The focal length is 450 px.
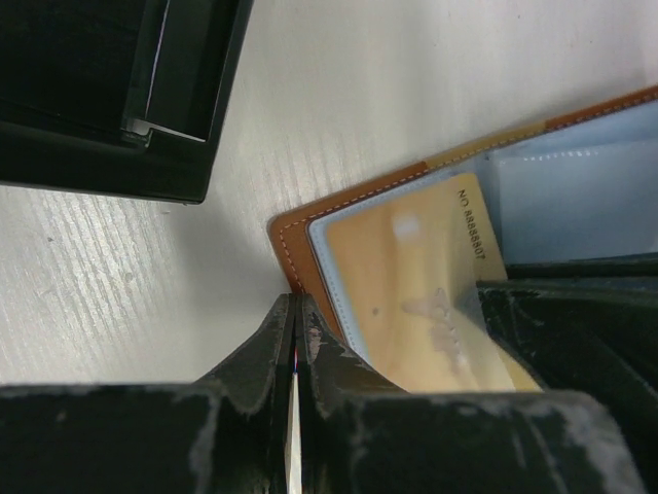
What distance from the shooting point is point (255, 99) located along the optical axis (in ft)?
0.436

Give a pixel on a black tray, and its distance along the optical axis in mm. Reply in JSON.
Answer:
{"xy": [64, 154], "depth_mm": 74}

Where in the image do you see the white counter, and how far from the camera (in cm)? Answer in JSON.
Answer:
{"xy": [13, 289], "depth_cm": 12.5}

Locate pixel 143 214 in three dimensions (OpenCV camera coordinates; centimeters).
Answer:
(-5.6, -1.0, 13.1)

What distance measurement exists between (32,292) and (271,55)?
10.1 centimetres

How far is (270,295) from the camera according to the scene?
0.148 m

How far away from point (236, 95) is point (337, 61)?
0.033 meters

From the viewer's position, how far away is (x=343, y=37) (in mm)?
136

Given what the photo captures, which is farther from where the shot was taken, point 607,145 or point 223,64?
point 607,145

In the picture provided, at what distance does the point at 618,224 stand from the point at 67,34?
0.192 metres

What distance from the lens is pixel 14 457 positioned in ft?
0.096

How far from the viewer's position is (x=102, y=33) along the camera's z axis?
0.118 metres

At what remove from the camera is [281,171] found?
0.140m

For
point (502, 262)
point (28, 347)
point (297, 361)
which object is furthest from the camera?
point (502, 262)

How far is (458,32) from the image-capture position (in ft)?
0.479

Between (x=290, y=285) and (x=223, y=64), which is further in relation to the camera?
(x=290, y=285)

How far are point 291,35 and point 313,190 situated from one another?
1.85 inches

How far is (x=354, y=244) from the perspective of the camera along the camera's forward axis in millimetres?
147

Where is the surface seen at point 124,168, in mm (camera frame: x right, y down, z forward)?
(-40, -15, 84)
